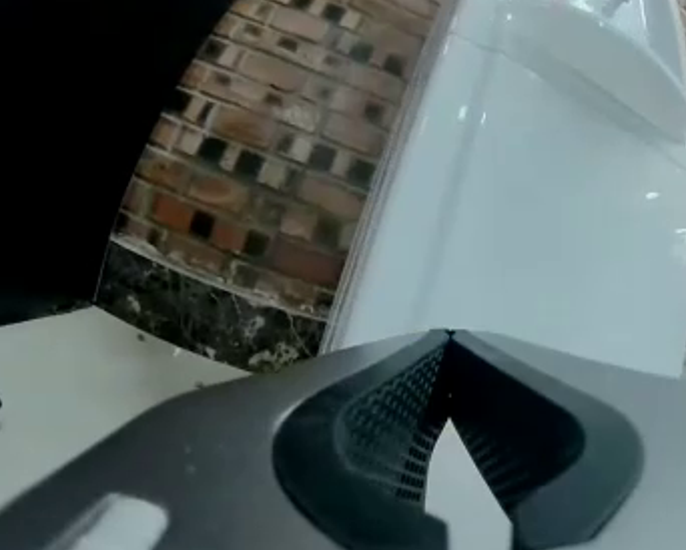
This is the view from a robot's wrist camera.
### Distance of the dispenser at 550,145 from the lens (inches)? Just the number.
5.8

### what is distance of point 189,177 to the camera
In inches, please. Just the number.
20.1

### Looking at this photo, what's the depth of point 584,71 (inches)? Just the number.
5.3

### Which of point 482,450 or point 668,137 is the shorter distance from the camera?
point 482,450

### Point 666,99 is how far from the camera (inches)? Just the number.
4.8

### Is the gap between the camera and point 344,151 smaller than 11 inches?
No.

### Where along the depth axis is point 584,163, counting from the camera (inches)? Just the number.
5.9

